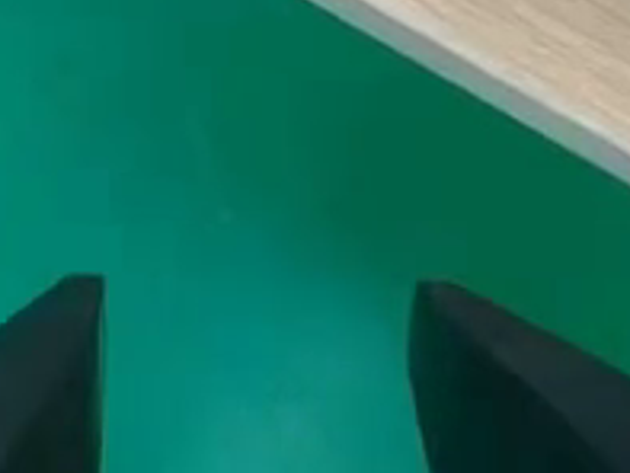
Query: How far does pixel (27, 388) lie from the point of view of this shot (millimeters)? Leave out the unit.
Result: 77
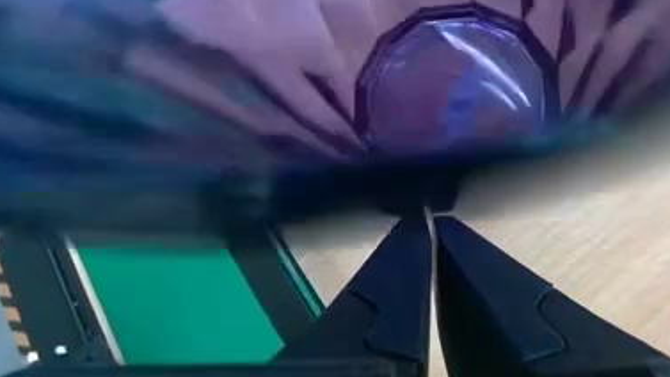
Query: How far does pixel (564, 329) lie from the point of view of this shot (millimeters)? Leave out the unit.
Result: 65
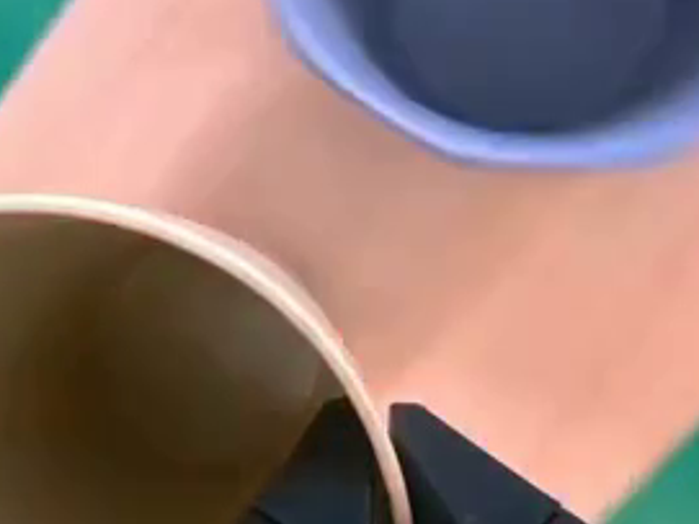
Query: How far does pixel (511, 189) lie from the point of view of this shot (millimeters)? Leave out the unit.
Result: 215
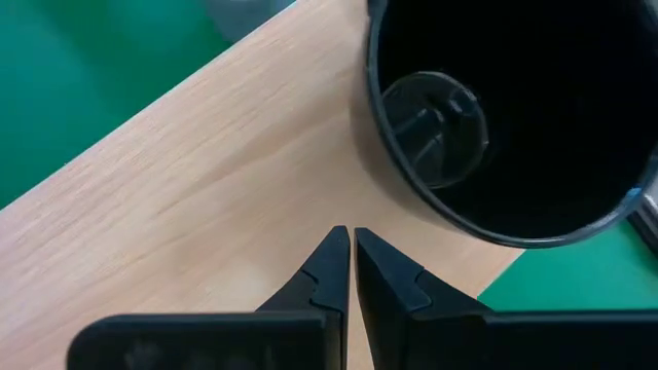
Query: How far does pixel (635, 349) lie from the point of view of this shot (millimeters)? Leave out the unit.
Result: 36
